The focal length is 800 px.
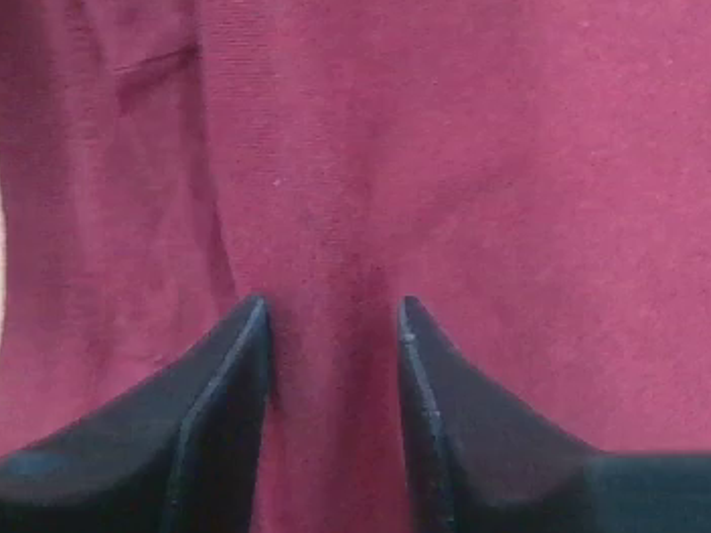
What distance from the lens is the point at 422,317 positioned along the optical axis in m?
0.13

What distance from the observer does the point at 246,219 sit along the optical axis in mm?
175

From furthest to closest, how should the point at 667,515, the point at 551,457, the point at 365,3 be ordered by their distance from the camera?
the point at 365,3
the point at 551,457
the point at 667,515

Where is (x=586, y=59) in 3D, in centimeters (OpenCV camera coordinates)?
(5.2, -4.7, 17.7)

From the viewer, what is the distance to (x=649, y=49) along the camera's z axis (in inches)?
6.99

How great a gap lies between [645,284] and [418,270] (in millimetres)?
56

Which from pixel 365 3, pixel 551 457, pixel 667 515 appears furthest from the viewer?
pixel 365 3

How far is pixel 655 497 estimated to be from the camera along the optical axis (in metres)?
0.03

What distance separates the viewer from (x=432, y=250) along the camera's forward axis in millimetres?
179

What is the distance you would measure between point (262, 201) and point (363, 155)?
2.4 cm

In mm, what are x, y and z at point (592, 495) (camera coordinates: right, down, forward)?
(10, 10, 34)

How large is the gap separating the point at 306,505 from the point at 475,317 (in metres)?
0.06

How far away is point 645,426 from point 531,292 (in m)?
0.04

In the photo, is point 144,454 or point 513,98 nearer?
point 144,454

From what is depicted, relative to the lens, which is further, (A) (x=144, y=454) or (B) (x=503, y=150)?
(B) (x=503, y=150)

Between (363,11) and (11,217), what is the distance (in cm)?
9.5

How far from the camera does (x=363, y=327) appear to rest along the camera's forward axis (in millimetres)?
179

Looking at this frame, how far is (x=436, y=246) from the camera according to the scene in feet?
0.59

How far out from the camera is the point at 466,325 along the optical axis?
0.18 meters

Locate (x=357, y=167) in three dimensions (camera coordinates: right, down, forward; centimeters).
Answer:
(0.0, -2.2, 17.3)

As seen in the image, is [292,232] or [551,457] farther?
[292,232]

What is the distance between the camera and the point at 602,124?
0.591 feet

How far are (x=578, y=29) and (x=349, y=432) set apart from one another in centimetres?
10.5
